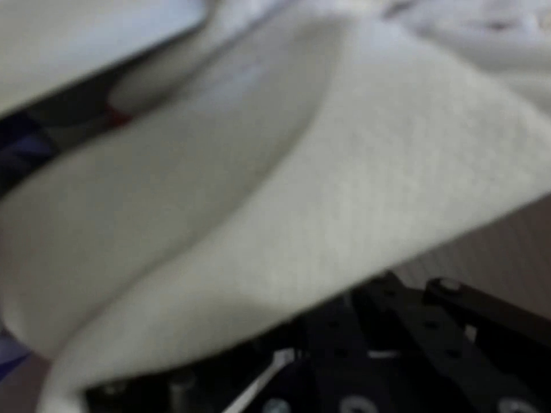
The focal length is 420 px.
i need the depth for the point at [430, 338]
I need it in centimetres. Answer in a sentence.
Measured from the camera, the point at [430, 338] is 9.7 cm away.

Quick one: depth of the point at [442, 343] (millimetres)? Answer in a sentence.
The camera is separated from the point at [442, 343] by 95 mm.

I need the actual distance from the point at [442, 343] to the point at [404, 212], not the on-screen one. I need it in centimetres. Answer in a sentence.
The vector from the point at [442, 343] to the point at [404, 212] has a length of 3.4 cm.

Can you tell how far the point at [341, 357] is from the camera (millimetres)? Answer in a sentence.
Measured from the camera, the point at [341, 357] is 88 mm away.

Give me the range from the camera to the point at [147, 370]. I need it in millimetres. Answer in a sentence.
The distance between the lens and the point at [147, 370] is 84 mm.

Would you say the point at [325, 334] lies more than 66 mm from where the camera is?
yes

